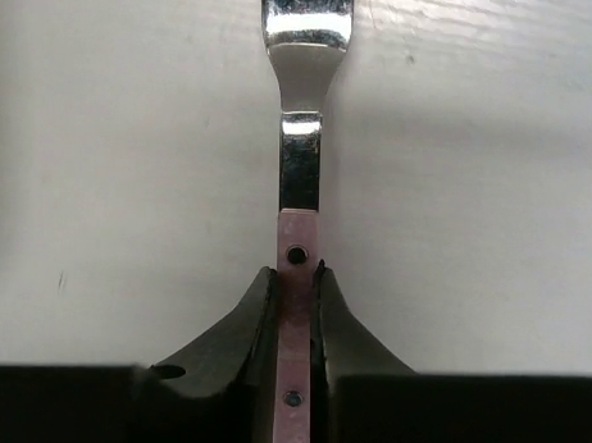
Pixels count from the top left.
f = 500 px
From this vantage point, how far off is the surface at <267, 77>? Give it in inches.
6 in.
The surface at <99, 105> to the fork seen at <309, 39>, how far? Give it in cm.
7 cm.
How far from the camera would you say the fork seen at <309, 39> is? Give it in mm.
138 mm.
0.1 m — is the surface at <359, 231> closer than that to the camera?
No.
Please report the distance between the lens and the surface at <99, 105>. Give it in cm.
16 cm.
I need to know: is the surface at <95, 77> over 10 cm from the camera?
Yes.
